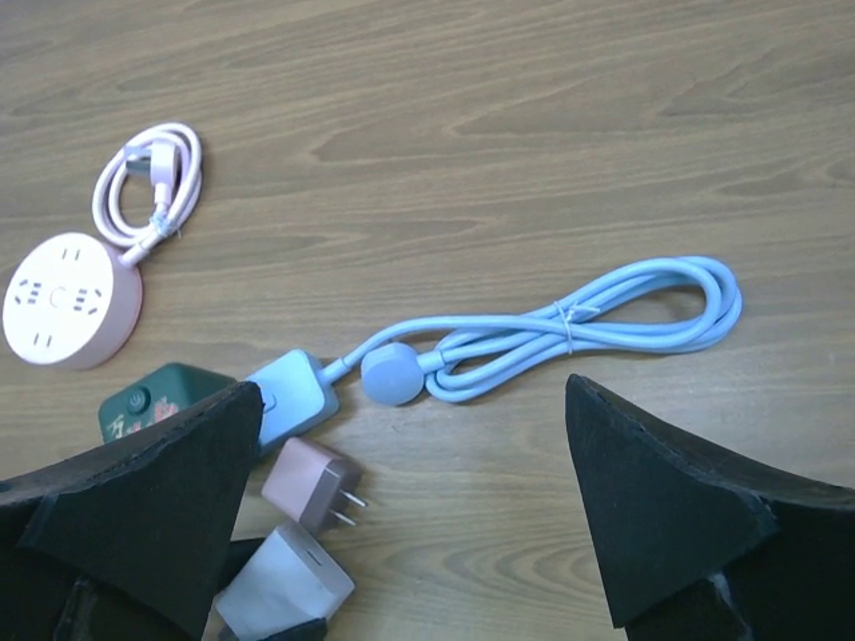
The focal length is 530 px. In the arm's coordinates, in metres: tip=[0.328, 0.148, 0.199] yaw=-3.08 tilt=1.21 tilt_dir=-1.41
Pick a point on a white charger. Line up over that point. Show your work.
White charger: at (72, 301)
Spot straight below the gripper: (500, 446)
Error right in the image ≈ -0.298 m
Error up in the image ≈ 0.108 m
Image right, in the arm's axes = (cos(yaw), sin(yaw)) = (cos(-3.08), sin(-3.08)) = (-0.998, -0.062)
Image up, in the arm's axes = (-sin(yaw), cos(yaw)) = (0.062, -0.998)
Move = error right · image right + error up · image up = -0.298 · (-0.998, -0.062) + 0.108 · (0.062, -0.998) = (0.304, -0.089) m
New position = tip + move = (0.328, 0.148) + (0.304, -0.089) = (0.632, 0.059) m
Length of the move = √(0.304² + (-0.089)²) = 0.317 m
Lined up to begin with (within 0.02 m)? 0.317 ≥ 0.02, so no
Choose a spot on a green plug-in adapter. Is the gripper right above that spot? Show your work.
Green plug-in adapter: at (174, 387)
Spot straight below the gripper: (500, 446)
Error right in the image ≈ -0.155 m
Error up in the image ≈ 0.027 m
Image right, in the arm's axes = (cos(yaw), sin(yaw)) = (cos(-3.08), sin(-3.08)) = (-0.998, -0.062)
Image up, in the arm's axes = (-sin(yaw), cos(yaw)) = (0.062, -0.998)
Move = error right · image right + error up · image up = -0.155 · (-0.998, -0.062) + 0.027 · (0.062, -0.998) = (0.156, -0.017) m
New position = tip + move = (0.328, 0.148) + (0.156, -0.017) = (0.484, 0.131) m
Length of the move = √(0.156² + (-0.017)²) = 0.157 m
Lined up (within 0.02 m)? 0.157 ≥ 0.02, so no
